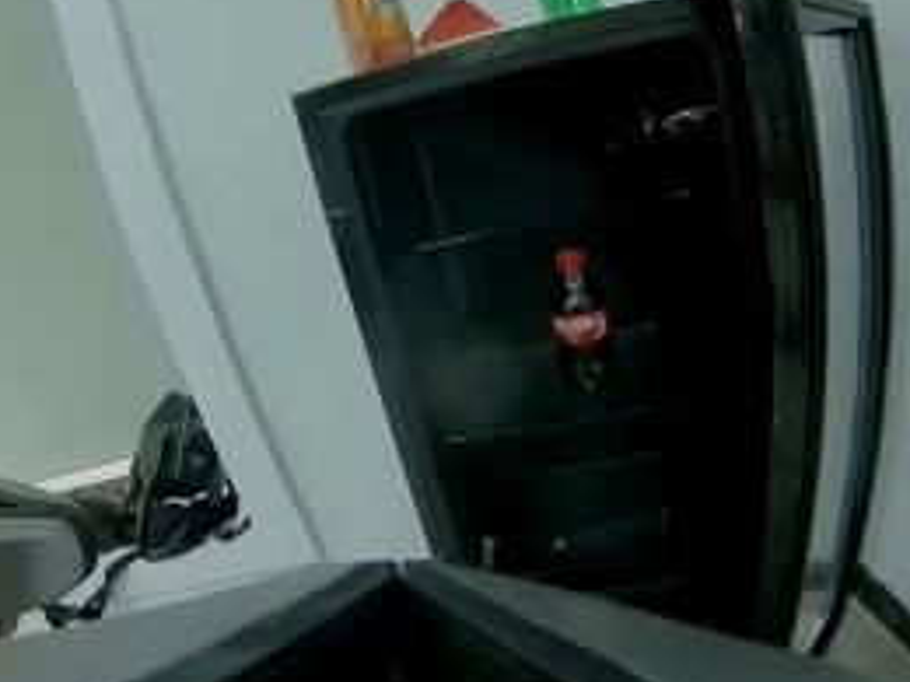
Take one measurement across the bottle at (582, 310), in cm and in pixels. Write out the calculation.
Real size ≈ 15.3 cm
Edges: (582, 253), (582, 389)
Apparent size = 389 - 253 = 136 px
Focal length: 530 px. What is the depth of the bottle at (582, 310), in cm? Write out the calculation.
Distance = focal length × real size / apparent size = 530 × 15.3 / 136 = 59.6 cm
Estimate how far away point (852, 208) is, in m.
0.575
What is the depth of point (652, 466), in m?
0.822
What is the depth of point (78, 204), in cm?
79.9
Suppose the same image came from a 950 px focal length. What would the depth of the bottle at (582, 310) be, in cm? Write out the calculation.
Distance = focal length × real size / apparent size = 950 × 15.3 / 136 = 106.9 cm
